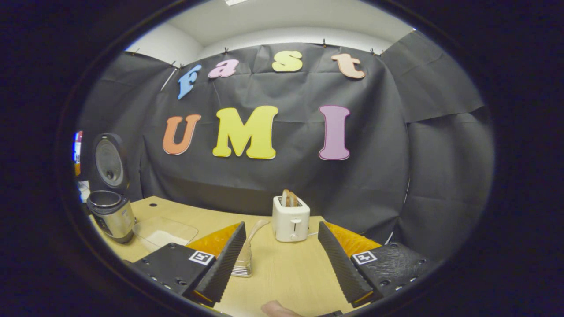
Prompt: Tell me which of the holder at <243, 263> and the white toaster at <290, 219> sits nearer to the lens.
Response: The holder

Prompt: Depth estimate for point <306, 164>, please. A rough figure will do.
Response: Approx. 68 cm

Prompt: Depth of point <400, 169> from the viewer? A rough figure will do.
Response: Approx. 57 cm

Prompt: please estimate depth for point <287, 277>
A rough figure will do.
Response: Approx. 29 cm

